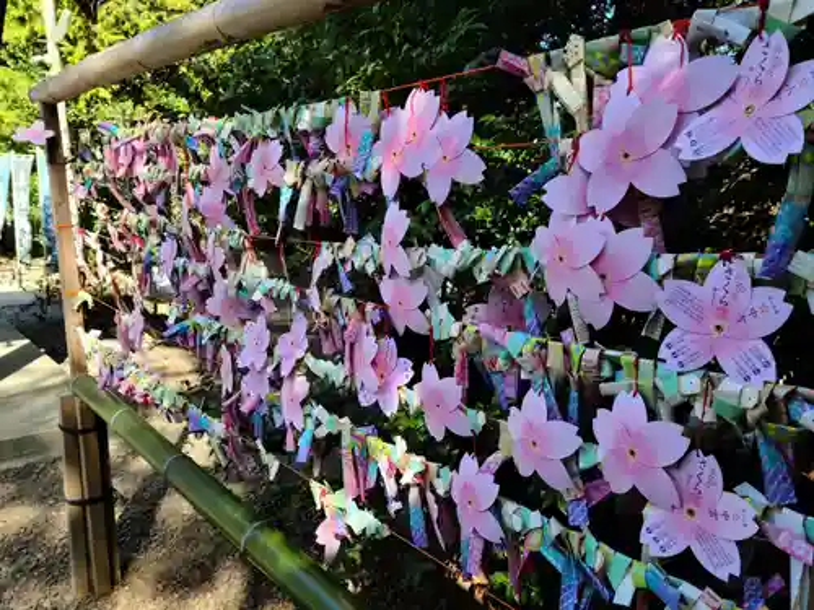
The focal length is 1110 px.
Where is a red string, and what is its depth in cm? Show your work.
Location: (629, 57)
Edges: (625, 30), (630, 91)
Size in pixels = √((630 - 625)² + (91 - 30)²) = 61 px
Actual size ≈ 4.8 cm
Distance = focal length × actual size / size in pixels = 1110 × 4.8 / 61 = 87.3 cm
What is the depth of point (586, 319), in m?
0.901
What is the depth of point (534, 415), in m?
0.936
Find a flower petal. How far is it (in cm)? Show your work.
Location: (762, 70)
Edges: (748, 104), (778, 31)
Size in pixels = √((778 - 748)² + (104 - 31)²) = 79 px
Actual size ≈ 5.5 cm
Distance = focal length × actual size / size in pixels = 1110 × 5.5 / 79 = 77.3 cm
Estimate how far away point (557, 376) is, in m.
0.932
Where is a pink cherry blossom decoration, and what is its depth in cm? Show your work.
Location: (723, 322)
Edges: (661, 309), (772, 332)
Size in pixels = √((772 - 661)² + (332 - 309)²) = 113 px
Actual size ≈ 8.3 cm
Distance = focal length × actual size / size in pixels = 1110 × 8.3 / 113 = 81.5 cm
